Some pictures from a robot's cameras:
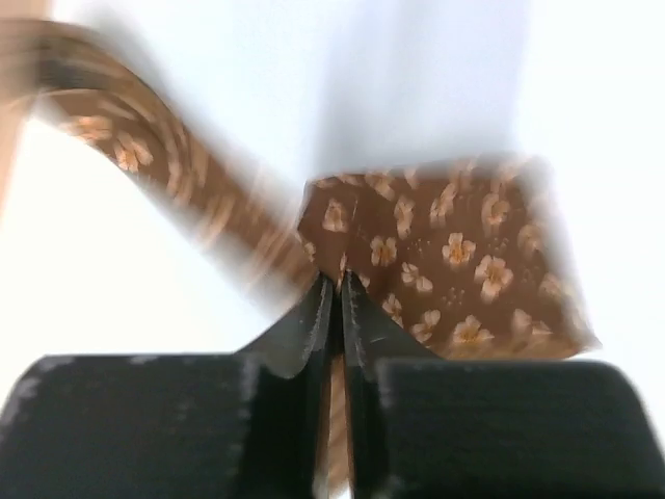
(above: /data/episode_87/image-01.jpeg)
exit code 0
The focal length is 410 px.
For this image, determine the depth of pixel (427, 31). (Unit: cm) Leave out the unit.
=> 16.9
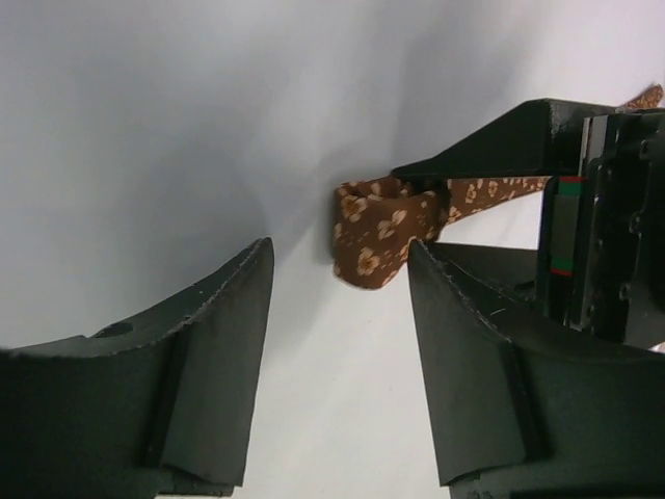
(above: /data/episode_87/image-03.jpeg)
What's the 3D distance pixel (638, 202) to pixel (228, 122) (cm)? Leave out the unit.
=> 13.1
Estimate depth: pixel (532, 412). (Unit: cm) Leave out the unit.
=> 6.3
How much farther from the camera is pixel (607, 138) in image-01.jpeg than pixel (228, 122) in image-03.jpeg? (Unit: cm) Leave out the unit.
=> 3.7
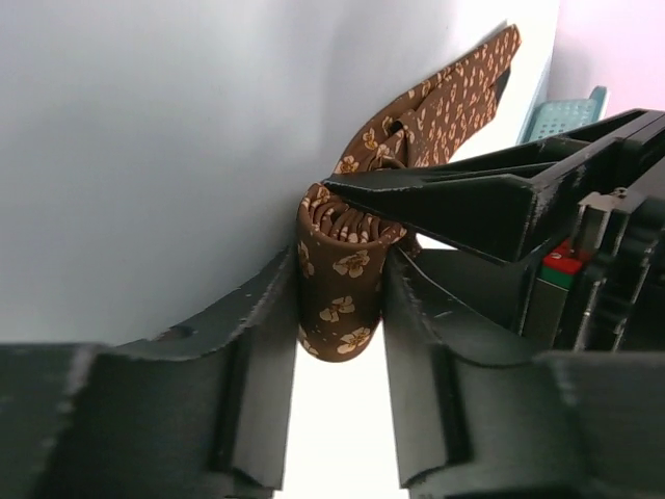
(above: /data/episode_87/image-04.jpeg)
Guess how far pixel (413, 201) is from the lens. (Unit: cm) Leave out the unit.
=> 12.0
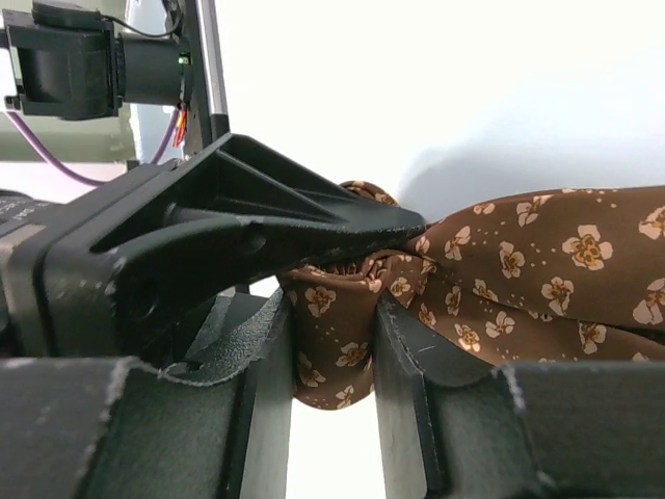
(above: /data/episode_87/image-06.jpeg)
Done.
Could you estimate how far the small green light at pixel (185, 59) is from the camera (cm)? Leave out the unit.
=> 39.8
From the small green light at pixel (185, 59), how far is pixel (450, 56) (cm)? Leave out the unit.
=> 32.0
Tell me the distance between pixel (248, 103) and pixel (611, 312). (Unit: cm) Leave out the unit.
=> 30.2
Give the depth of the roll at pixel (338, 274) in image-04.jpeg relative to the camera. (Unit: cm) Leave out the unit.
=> 12.8
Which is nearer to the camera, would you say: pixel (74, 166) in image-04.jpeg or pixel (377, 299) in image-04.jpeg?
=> pixel (74, 166) in image-04.jpeg
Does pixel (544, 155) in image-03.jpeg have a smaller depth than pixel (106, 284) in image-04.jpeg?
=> nope
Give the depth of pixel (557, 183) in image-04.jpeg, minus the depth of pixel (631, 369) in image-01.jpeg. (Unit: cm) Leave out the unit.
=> -7.0
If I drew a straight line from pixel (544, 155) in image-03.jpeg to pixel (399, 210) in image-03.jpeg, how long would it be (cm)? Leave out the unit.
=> 5.5
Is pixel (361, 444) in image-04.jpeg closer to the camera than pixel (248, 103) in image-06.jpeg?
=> yep
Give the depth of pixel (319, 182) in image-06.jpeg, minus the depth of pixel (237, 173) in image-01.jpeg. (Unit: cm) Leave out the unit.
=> -2.4
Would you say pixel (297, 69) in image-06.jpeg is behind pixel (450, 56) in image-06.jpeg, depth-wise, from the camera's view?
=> yep
